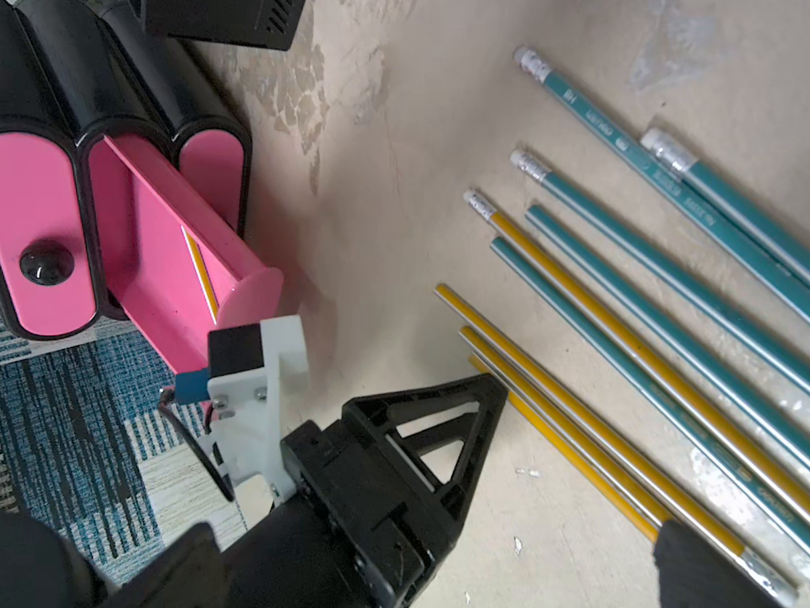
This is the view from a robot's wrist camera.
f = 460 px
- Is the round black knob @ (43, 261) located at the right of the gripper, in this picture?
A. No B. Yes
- A.
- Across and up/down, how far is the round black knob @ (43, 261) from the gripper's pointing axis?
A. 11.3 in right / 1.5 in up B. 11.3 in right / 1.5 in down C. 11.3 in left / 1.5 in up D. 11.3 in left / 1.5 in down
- D.
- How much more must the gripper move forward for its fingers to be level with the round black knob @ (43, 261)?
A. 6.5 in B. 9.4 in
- B.
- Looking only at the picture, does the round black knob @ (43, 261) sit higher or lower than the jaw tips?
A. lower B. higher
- B.
